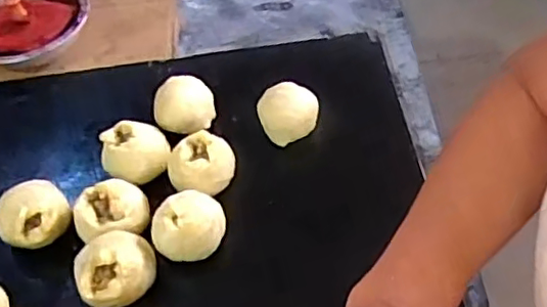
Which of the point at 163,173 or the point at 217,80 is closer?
the point at 163,173

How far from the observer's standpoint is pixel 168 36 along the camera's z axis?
98.1 cm

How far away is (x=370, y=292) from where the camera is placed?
1.146ft

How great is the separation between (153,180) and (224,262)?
5.43 inches

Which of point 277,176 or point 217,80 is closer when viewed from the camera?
point 277,176

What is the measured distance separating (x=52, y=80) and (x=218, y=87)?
0.235 metres

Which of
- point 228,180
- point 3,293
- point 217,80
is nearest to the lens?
point 3,293

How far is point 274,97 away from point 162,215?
20.3cm

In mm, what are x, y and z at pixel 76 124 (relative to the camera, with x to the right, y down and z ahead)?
(-262, -42, 847)

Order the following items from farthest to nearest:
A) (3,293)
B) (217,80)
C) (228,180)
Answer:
1. (217,80)
2. (228,180)
3. (3,293)

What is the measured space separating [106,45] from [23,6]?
0.416ft

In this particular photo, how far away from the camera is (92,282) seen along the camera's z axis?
63.8cm

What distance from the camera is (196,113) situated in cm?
79.3

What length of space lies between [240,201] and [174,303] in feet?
0.446

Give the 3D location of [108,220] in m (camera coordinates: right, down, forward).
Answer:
(-0.175, 0.070, 0.686)

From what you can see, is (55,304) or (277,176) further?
(277,176)

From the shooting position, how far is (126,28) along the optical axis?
98.1 cm

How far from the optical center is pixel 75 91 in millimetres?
860

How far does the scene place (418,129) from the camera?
80.7 centimetres

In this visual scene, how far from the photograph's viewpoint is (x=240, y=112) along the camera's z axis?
0.807 m

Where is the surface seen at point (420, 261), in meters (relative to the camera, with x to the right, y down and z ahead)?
(0.087, 0.063, 0.354)

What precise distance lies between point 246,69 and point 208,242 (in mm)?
295

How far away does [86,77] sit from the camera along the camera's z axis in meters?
0.883
